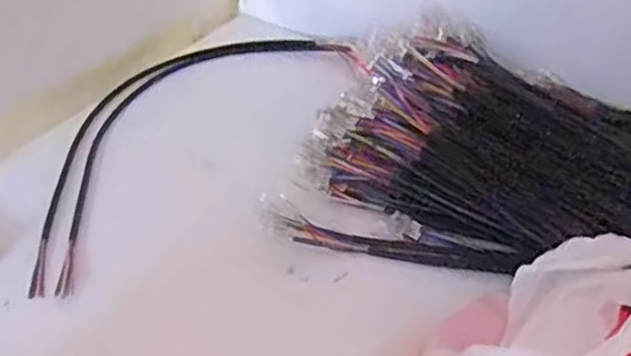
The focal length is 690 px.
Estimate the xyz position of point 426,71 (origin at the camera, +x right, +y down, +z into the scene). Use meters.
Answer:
(0.079, -0.077, 0.542)

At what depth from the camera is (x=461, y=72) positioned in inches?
21.21

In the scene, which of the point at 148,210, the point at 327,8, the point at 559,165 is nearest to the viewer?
the point at 148,210

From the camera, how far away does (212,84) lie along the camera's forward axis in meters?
0.59

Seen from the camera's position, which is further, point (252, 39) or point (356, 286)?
point (252, 39)

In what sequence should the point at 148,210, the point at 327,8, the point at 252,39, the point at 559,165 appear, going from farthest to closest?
1. the point at 327,8
2. the point at 252,39
3. the point at 559,165
4. the point at 148,210

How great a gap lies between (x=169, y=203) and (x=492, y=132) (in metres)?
0.24

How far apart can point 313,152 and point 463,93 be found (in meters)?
0.12

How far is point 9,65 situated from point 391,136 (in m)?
0.30

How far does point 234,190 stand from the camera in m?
0.49

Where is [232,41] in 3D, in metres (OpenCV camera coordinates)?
(-0.080, -0.126, 0.661)

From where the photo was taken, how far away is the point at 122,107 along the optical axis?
0.57 metres

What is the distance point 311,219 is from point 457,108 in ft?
0.45

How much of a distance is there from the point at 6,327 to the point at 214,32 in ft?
1.24

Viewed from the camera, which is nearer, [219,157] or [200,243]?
[200,243]

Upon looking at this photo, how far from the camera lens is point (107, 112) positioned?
0.56m

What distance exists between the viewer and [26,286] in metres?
0.41

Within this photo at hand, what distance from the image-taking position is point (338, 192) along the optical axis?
1.663ft

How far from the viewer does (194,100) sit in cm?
57.5

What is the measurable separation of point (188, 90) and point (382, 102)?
17.3 centimetres

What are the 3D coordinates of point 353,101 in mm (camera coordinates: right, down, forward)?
(24, -53, 510)

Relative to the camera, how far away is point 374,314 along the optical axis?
42.6cm
